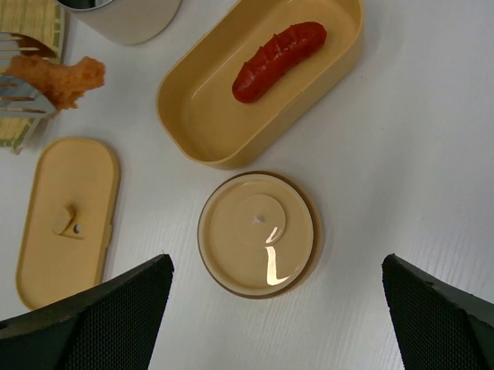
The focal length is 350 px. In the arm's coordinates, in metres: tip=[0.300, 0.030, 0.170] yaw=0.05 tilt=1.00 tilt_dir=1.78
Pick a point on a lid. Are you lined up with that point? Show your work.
Lid: at (259, 223)
Spot straight below the gripper: (321, 257)
Offset right in the image ~ -0.053 m
Offset up in the image ~ 0.029 m
Image right, in the arm's axes = (cos(yaw), sin(yaw)) = (cos(0.05), sin(0.05)) = (0.999, 0.050)
Image up, in the arm's axes = (-sin(yaw), cos(yaw)) = (-0.050, 0.999)
Move = offset right * image right + offset up * image up = -0.053 * (0.999, 0.050) + 0.029 * (-0.050, 0.999) = (-0.054, 0.026) m
New position = tip + move = (0.300, 0.030) + (-0.054, 0.026) = (0.246, 0.056) m
Length of the move = sqrt((-0.054)**2 + 0.026**2) = 0.060 m
Lined up (within 0.02 m)? 0.060 >= 0.02, so no
